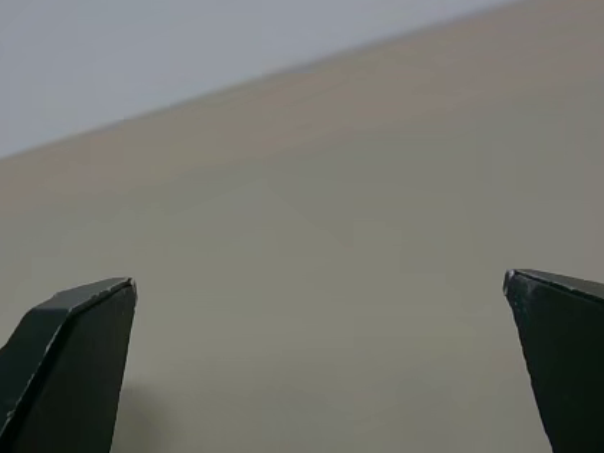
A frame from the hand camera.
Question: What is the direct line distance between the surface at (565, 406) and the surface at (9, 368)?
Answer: Around 7.8 cm, point to point.

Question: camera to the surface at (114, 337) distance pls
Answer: Looks like 8.8 cm.

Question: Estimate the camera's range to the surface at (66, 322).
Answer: That's 7.2 cm.

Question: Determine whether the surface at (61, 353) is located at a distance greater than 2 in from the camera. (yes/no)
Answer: yes

